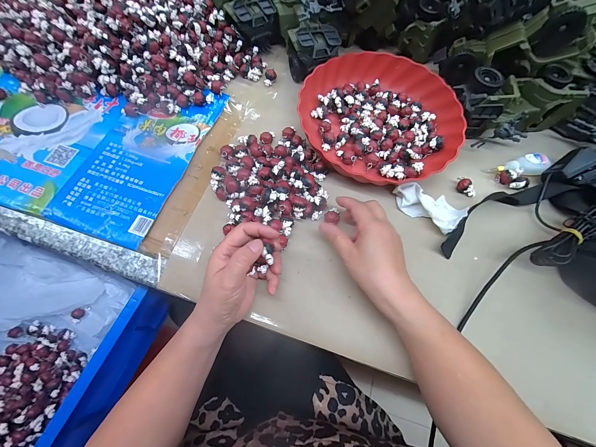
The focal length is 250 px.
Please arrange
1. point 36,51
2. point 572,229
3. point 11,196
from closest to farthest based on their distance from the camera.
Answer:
point 572,229, point 11,196, point 36,51

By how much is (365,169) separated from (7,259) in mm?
716

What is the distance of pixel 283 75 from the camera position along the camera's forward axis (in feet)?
1.528

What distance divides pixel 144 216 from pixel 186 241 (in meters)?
0.069

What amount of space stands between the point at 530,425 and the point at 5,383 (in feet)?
2.599

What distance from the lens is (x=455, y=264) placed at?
0.334 metres

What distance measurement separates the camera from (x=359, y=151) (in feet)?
1.276

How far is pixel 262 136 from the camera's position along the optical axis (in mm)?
393

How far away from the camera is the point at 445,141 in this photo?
15.46 inches

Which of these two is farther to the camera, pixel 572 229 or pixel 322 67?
pixel 322 67

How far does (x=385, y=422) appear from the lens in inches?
13.82

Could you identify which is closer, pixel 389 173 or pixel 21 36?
pixel 389 173

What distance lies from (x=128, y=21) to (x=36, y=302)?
22.01 inches

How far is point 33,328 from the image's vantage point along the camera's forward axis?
1.672ft

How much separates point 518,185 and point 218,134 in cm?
46.5

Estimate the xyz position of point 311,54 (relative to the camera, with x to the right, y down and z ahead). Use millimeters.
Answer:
(22, -272, 410)

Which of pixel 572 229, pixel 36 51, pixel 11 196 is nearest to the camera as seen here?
pixel 572 229

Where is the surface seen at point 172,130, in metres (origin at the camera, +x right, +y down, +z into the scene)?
(-0.199, -0.147, 0.404)

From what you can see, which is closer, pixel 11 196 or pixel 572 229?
pixel 572 229

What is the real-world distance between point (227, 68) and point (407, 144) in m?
0.333

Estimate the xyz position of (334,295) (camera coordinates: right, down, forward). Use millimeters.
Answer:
(46, 90, 321)

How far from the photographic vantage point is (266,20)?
0.443 meters

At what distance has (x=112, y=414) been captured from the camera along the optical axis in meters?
0.250
